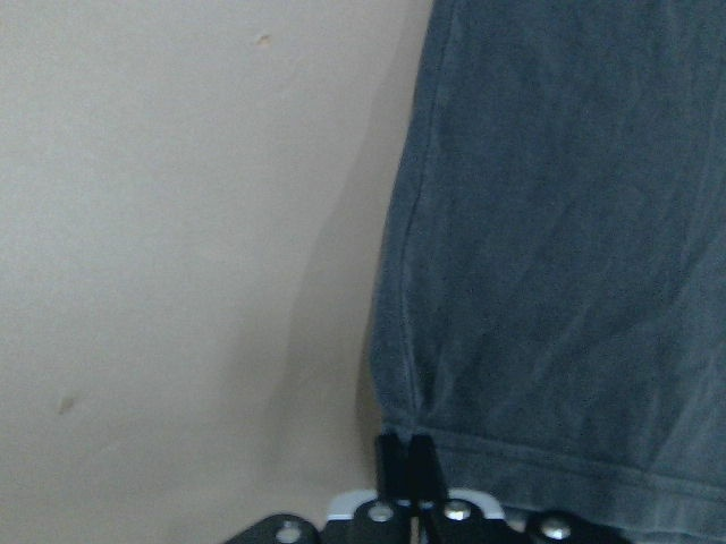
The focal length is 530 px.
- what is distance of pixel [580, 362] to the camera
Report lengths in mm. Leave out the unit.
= 184
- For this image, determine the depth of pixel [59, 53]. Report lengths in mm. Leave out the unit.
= 152
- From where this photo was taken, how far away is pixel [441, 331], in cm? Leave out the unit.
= 17.3
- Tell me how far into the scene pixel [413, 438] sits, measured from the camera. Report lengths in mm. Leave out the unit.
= 147
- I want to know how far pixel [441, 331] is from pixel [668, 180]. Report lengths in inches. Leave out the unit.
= 4.6
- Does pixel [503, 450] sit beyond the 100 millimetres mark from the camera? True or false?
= true
